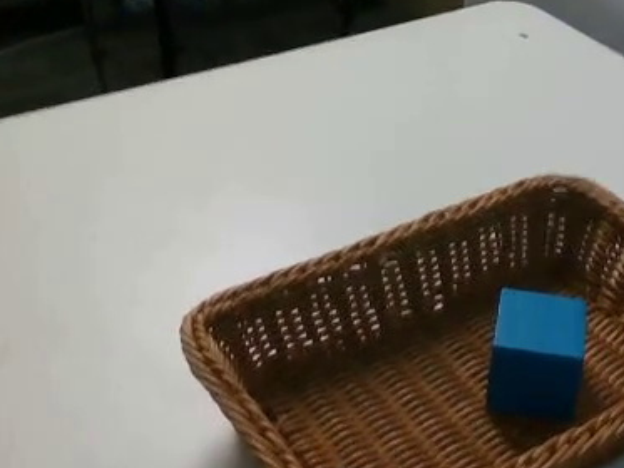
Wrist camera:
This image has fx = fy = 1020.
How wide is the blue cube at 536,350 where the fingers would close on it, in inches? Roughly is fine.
2 inches
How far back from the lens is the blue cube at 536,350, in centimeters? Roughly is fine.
55 centimeters
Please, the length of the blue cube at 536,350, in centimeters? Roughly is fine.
7 centimeters
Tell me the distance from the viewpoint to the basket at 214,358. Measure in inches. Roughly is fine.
21 inches
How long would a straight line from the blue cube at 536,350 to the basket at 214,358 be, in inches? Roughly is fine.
7 inches
